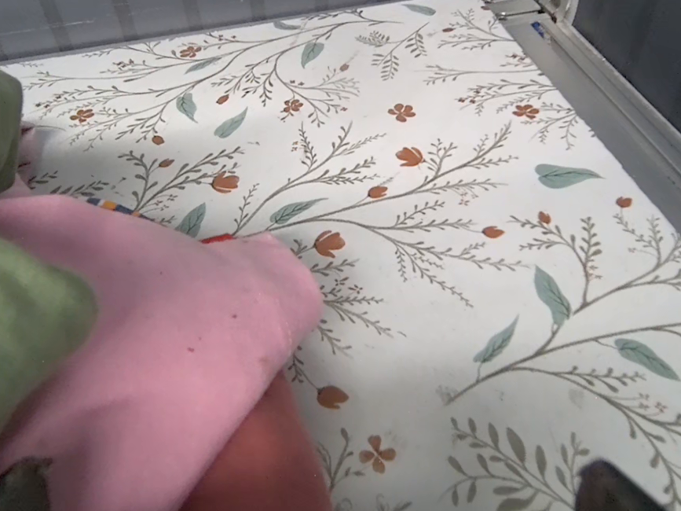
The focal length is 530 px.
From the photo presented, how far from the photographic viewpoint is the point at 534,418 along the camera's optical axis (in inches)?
8.26

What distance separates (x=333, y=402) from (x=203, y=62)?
0.264m

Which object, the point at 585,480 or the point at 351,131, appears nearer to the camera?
the point at 585,480

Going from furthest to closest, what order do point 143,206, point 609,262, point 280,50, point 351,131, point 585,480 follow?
point 280,50 → point 351,131 → point 143,206 → point 609,262 → point 585,480

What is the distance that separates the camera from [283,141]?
314mm

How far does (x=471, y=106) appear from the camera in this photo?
0.326 metres

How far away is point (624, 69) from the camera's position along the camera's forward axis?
0.414 metres

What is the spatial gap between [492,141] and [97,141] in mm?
242

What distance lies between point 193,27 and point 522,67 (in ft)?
0.905

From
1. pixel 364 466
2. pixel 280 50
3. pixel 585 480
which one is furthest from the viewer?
pixel 280 50

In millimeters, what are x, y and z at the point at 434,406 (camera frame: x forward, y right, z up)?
(214, 35, -53)

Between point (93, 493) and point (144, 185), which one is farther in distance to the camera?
point (144, 185)

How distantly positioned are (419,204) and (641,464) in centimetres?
13.7

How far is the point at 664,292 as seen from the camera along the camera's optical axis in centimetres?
24.0

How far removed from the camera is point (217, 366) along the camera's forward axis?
0.450ft

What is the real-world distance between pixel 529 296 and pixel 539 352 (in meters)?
0.025

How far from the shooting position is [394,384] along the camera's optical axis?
22.0cm

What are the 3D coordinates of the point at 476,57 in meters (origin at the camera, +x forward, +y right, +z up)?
(0.358, 0.093, 0.130)

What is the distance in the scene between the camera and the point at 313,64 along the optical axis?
1.192 feet

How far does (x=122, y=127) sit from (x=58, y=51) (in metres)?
0.170

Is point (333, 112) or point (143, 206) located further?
point (333, 112)

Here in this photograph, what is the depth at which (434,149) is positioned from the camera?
303mm

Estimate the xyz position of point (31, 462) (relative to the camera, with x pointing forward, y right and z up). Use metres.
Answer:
(0.090, -0.052, -0.032)
